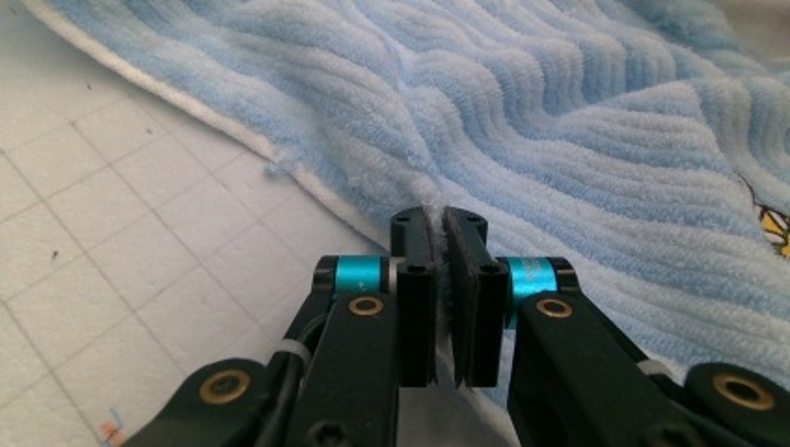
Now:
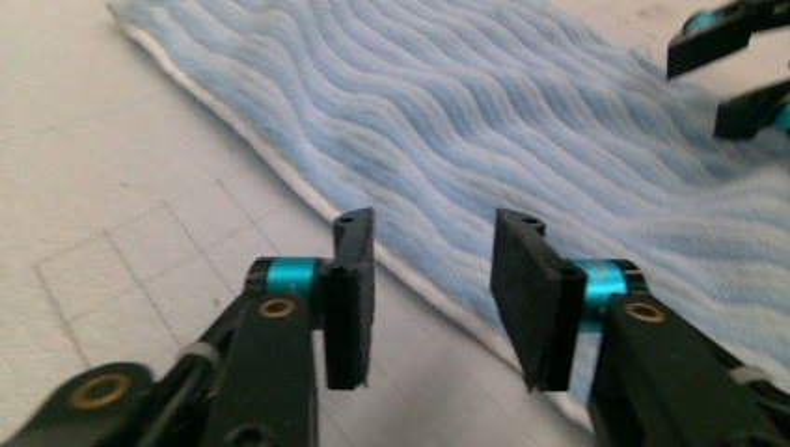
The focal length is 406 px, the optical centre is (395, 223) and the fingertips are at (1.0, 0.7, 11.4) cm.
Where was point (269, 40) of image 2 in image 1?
out of view
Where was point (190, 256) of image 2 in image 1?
[28, 206]
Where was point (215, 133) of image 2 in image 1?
[71, 70]
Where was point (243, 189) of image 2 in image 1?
[100, 128]
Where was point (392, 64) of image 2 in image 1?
out of view
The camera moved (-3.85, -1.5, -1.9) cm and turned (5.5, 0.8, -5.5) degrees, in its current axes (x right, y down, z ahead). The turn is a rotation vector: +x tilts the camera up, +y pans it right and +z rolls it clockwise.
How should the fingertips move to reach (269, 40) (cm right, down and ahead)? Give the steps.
Same point in image 1: out of view, so can't triangulate
Depth ~ 19.2 cm
Right of the camera ~ -6.0 cm
Down from the camera ~ -8.8 cm
From the fingertips = (right, down, depth) - fingertips = (-6.0, -8.8, 19.2) - (1.0, 0.7, 11.4) = (-7.0, -9.5, 7.8) cm
Is that point where the fingertips would close? no
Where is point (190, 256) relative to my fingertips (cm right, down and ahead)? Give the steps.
Same point in image 1: (28, 206)
Lens distortion: small
Without the rotation = (28, 206) rotated by (-5.5, -0.8, 5.5) degrees = (20, 209)
Parallax in x = 20 - 190 = -170 px
Pixels from centre = 20 - 395 = -375 px
Depth = (focal length * move right - pixels from centre * move ahead) / parallax = (406 * (-3.85) - (-375) * (-1.9)) / (-170) = (-1563.1 - 712.5) / (-170) = -2275.6 / (-170) = 13.4 cm
Right of the camera = (x - centre x) * depth / focal length = (190 - 395) * 13.4 / 406 = -6.8 cm
Down from the camera = (y - centre y) * depth / focal length = (256 - 223) * 13.4 / 406 = 1.1 cm
From the fingertips = (right, down, depth) - fingertips = (-6.8, 1.1, 13.4) - (1.0, 0.7, 11.4) = (-7.8, 0.4, 2.0) cm
Is that point where the fingertips would close? no
